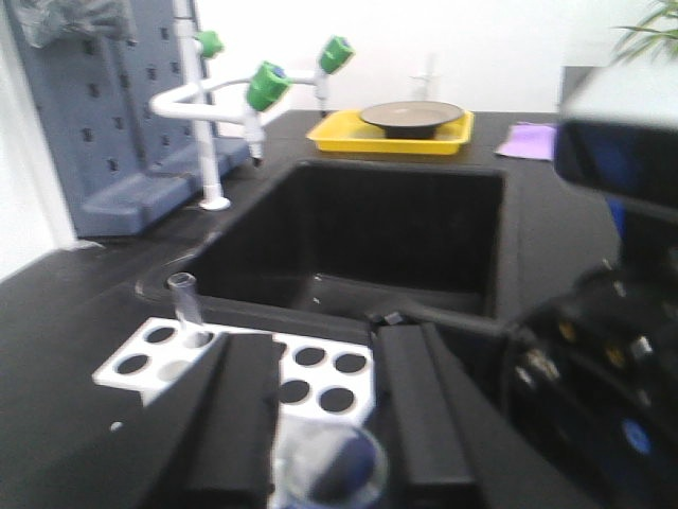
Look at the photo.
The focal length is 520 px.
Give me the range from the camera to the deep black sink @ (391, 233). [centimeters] ~98.0 centimeters
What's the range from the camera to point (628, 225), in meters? ~0.172 meters
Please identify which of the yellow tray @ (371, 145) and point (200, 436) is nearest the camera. point (200, 436)
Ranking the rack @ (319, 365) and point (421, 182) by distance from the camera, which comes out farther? point (421, 182)
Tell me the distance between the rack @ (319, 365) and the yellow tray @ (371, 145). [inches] ~28.9 inches
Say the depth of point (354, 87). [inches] ~52.2 inches
